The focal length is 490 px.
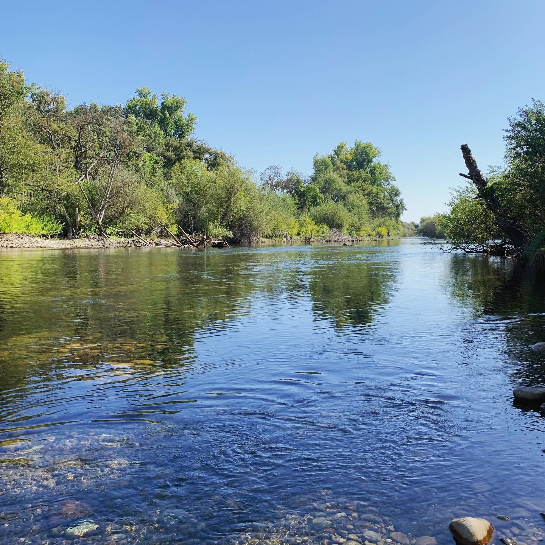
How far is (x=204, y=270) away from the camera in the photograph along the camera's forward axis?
30016 millimetres

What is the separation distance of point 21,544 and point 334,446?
3.27 metres

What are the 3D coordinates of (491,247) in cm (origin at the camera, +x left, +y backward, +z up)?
(-1845, -4116, 212)

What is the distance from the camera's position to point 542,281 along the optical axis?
23.8 m

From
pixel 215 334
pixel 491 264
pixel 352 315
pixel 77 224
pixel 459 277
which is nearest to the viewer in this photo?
pixel 215 334

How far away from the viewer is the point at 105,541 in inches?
155

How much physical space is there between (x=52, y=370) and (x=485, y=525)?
747 centimetres

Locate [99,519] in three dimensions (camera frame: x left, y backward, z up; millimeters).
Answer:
(1500, -4238, -2136)

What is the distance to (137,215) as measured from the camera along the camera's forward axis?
223ft

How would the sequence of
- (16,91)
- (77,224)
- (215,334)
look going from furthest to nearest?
(77,224)
(16,91)
(215,334)

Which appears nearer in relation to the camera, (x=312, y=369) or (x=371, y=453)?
(x=371, y=453)

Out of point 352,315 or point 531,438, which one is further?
point 352,315

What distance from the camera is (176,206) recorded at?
242 feet

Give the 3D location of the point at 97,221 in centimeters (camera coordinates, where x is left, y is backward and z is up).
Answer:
(2263, -6325, 658)

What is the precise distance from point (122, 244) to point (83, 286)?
44.8 metres

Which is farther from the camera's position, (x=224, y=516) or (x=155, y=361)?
(x=155, y=361)

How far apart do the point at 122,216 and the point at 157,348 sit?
202ft

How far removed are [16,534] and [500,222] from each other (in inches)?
1375

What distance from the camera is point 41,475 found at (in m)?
4.93

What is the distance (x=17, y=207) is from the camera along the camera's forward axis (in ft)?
183

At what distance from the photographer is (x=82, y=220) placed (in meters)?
65.9

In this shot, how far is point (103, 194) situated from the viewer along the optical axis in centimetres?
6406

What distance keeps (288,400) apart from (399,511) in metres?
3.00
